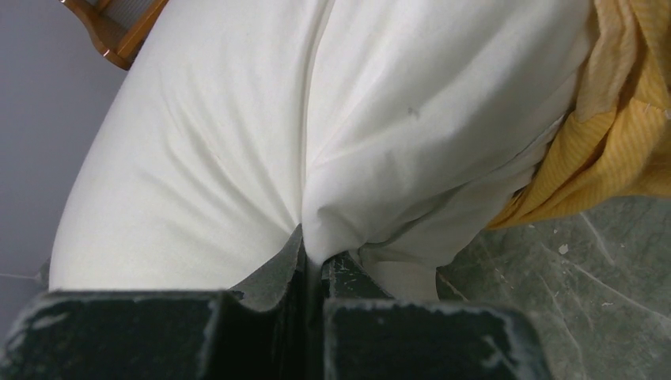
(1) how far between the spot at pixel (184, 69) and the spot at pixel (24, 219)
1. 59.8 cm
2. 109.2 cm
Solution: 1. 59.8 cm
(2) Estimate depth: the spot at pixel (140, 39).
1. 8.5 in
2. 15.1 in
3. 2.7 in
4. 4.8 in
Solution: 2. 15.1 in
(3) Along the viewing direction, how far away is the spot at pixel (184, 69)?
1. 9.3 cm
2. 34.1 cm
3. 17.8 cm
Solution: 3. 17.8 cm
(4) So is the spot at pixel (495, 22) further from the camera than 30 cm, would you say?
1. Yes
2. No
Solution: 2. No
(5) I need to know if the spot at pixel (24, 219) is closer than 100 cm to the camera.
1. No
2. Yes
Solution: 2. Yes
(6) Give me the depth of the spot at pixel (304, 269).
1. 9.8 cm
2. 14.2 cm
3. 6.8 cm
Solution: 1. 9.8 cm
